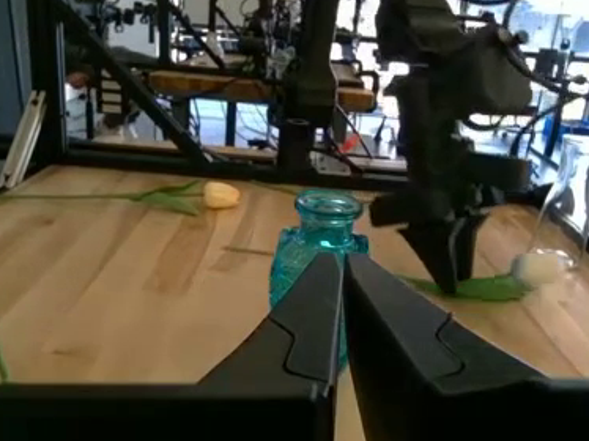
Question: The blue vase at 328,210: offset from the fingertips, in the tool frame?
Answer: 0.2 inches to the right, then 2.9 inches down, then 8.4 inches forward

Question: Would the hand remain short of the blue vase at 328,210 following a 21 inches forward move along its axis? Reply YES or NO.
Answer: NO

